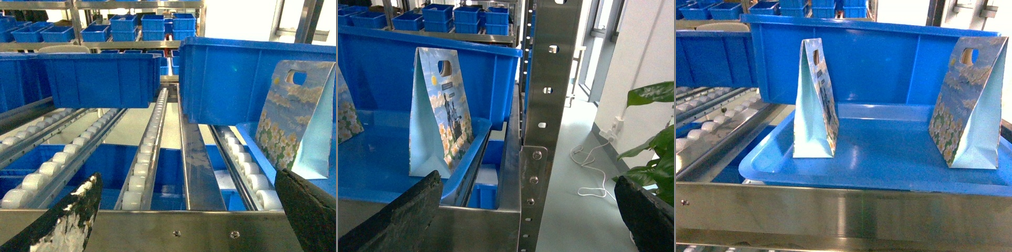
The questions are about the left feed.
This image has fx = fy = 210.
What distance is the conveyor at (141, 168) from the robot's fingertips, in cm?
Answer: Approx. 24.6 cm.
